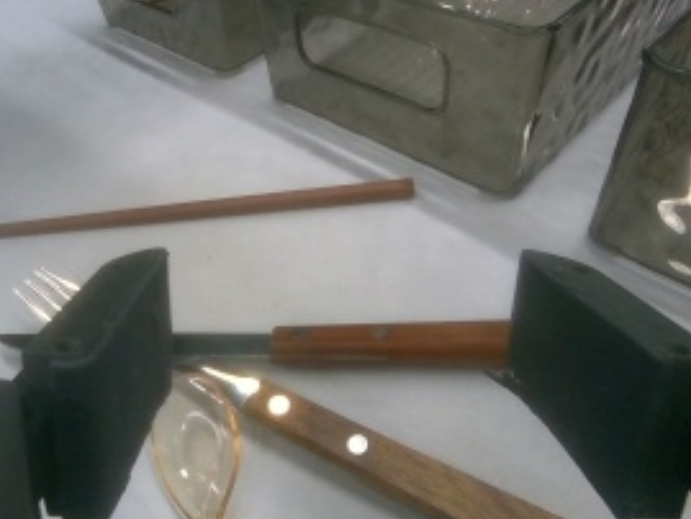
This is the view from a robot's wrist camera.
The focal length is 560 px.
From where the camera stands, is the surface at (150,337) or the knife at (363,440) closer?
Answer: surface at (150,337)
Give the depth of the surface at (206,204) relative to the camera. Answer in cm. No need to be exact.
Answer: 25
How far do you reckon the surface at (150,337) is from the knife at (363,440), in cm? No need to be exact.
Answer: 10
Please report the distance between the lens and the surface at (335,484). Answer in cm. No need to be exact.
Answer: 17
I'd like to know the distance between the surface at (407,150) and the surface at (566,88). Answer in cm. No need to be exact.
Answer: 7
